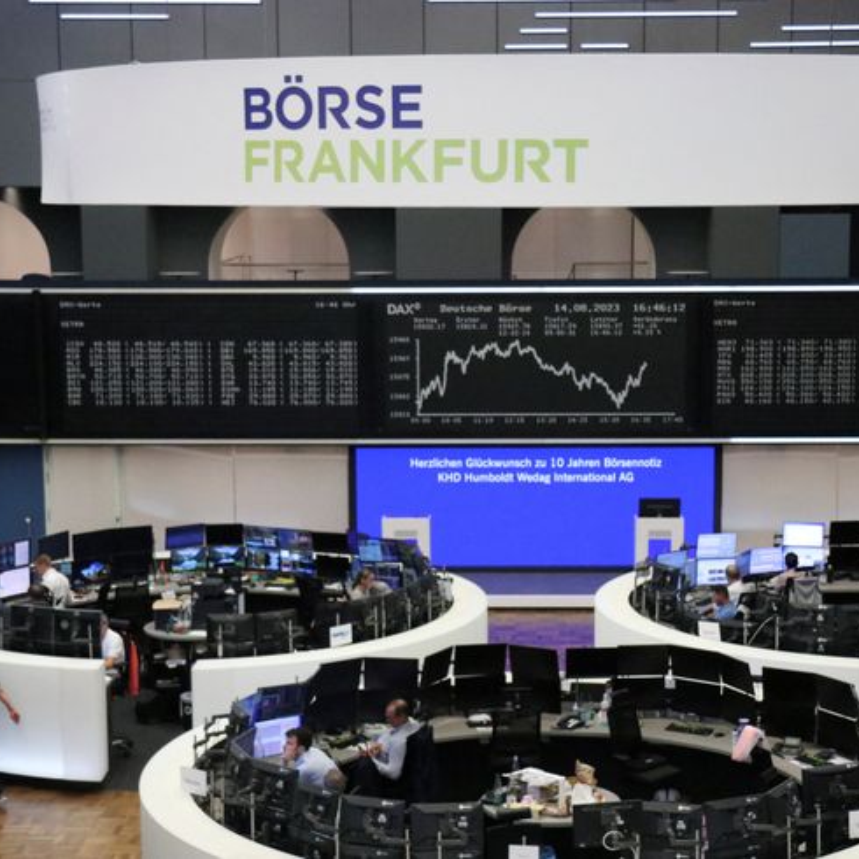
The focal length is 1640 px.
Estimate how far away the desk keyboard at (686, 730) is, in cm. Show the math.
Opposite edges: (666, 725), (714, 732)
True span ≈ 34.5 cm
Span in pixels = √((714 − 666)² + (732 − 725)²) = 49 px
Distance from the camera = focal length × true span ÷ span in pixels = 1640 × 34.5 ÷ 49 = 1154.7 cm
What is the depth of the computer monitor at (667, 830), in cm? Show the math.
Opposite edges: (638, 828), (704, 828)
True span ≈ 36.1 cm
Span in pixels = 704 − 638 = 66 px
Distance from the camera = focal length × true span ÷ span in pixels = 1640 × 36.1 ÷ 66 = 897.0 cm
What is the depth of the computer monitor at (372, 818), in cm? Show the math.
Opposite edges: (338, 823), (406, 823)
True span ≈ 36.6 cm
Span in pixels = 406 − 338 = 68 px
Distance from the camera = focal length × true span ÷ span in pixels = 1640 × 36.6 ÷ 68 = 882.7 cm
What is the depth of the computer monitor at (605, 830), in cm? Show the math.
Opposite edges: (572, 830), (638, 830)
True span ≈ 36.2 cm
Span in pixels = 638 − 572 = 66 px
Distance from the camera = focal length × true span ÷ span in pixels = 1640 × 36.2 ÷ 66 = 899.5 cm
